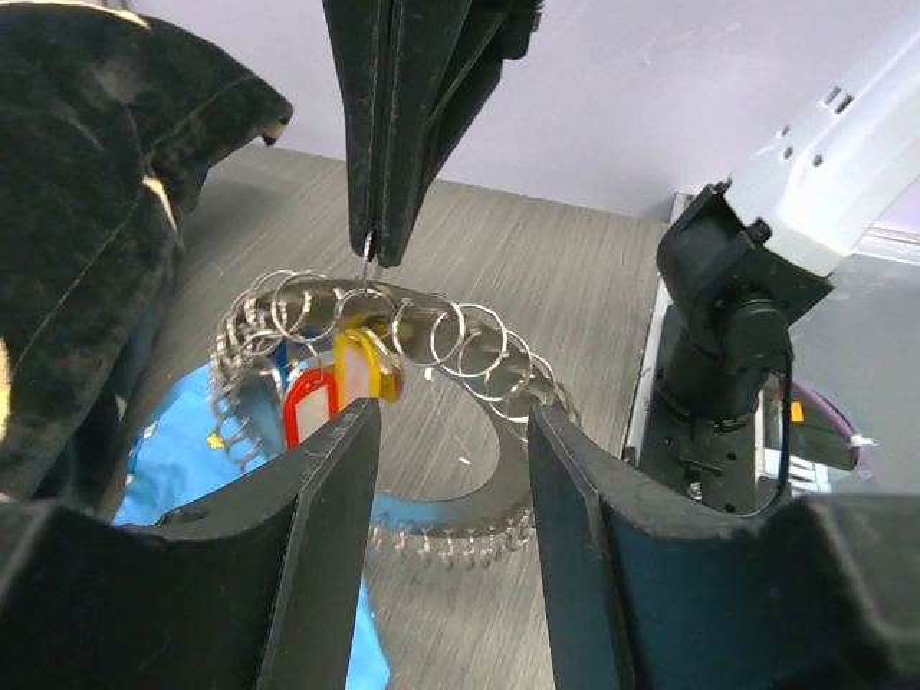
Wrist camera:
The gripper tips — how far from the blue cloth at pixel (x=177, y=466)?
Approx. 0.243 m.
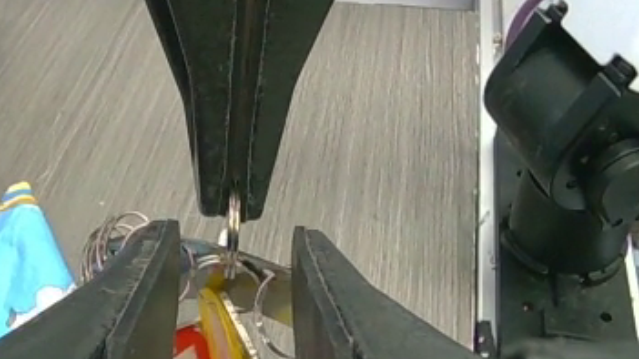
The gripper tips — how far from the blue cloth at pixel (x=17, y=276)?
Approx. 0.309 m.
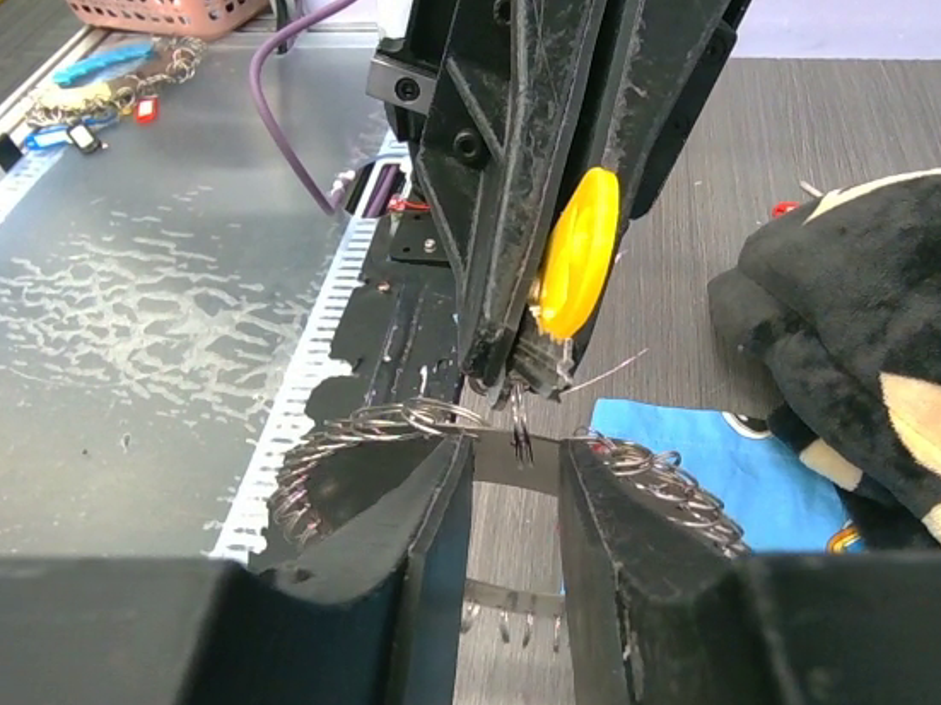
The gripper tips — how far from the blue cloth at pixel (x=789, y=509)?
Approx. 0.307 m.
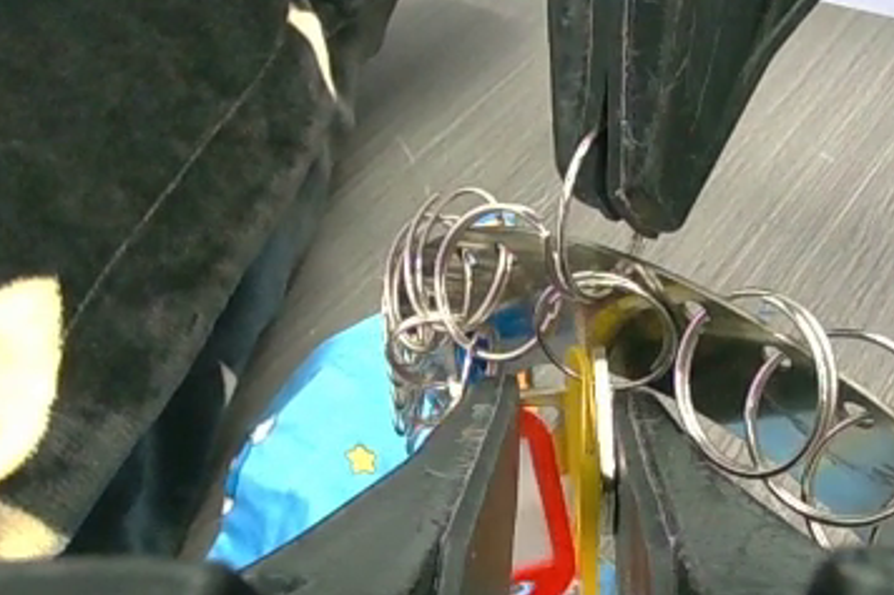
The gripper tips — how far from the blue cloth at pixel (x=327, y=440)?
Approx. 0.236 m.
